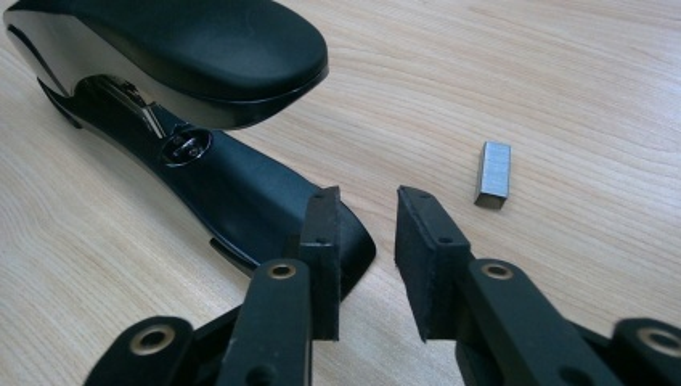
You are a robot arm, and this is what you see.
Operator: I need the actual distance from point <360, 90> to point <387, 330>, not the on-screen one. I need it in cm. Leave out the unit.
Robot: 14.9
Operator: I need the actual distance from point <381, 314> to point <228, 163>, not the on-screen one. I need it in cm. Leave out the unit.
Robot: 9.9
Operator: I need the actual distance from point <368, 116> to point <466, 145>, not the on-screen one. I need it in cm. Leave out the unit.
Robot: 5.9
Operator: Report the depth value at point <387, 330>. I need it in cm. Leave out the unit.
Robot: 13.7
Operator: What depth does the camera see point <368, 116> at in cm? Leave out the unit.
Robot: 21.1
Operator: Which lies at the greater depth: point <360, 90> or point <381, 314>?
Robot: point <360, 90>
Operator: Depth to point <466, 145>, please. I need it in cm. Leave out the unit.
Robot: 19.3
